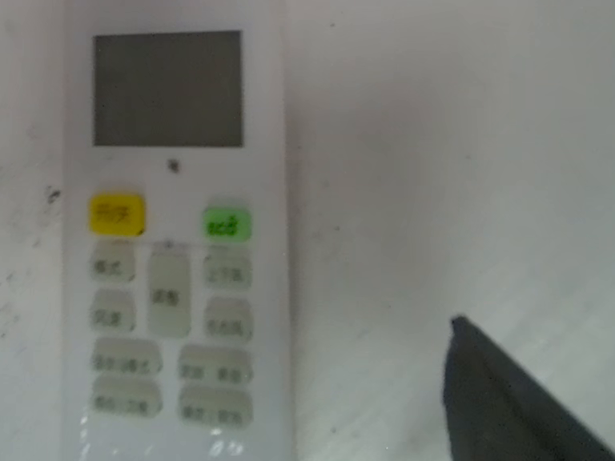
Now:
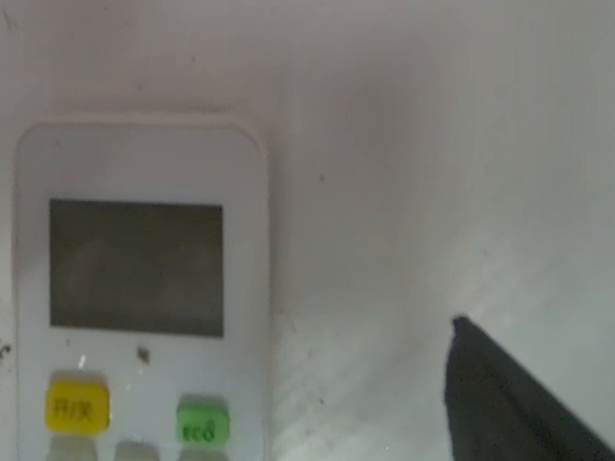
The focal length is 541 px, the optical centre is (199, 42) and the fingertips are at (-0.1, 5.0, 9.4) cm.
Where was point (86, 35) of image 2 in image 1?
out of view
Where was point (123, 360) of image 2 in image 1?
[156, 171]
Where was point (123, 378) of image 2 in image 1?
[156, 187]
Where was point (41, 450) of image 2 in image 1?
[85, 253]
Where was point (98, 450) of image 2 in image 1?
[134, 251]
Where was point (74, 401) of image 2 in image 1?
[114, 205]
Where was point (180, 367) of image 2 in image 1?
[206, 175]
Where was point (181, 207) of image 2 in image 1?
[206, 34]
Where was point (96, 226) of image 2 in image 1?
[133, 59]
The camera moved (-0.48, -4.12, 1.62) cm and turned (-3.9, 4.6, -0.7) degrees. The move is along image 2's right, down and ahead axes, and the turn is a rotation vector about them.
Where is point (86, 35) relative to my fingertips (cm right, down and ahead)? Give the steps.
In image 1: out of view, so can't triangulate
Depth by eye: about 12.7 cm
Right of the camera = (x - centre x) * depth / focal length = (86 - 199) * 12.7 / 541 = -2.7 cm
Down from the camera = (y - centre y) * depth / focal length = (35 - 42) * 12.7 / 541 = -0.2 cm
From the fingertips = (right, down, depth) - fingertips = (-2.7, -0.2, 12.7) - (-0.1, 5.0, 9.4) = (-2.6, -5.2, 3.3) cm
Between the fingers? no
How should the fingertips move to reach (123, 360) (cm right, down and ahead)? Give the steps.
In image 1: (156, 171)
Lens distortion: small
Without the rotation = (156, 171) rotated by (3.9, -4.6, 0.7) degrees = (111, 133)
Shift in y = 133 - 360 = -227 px
Pixels from centre = 133 - 42 = 91 px
Depth = (focal length * move down - pixels from centre * move ahead) / shift = (541 * (-4.12) - 91 * 1.62) / (-227) = (-2228.92 - 147.42) / (-227) = -2376.34 / (-227) = 10.5 cm
Right of the camera: about -1.5 cm
Down from the camera: about 5.8 cm
From the fingertips = (right, down, depth) - fingertips = (-1.5, 5.8, 10.5) - (-0.1, 5.0, 9.4) = (-1.4, 0.8, 1.1) cm
Between the fingers? maybe
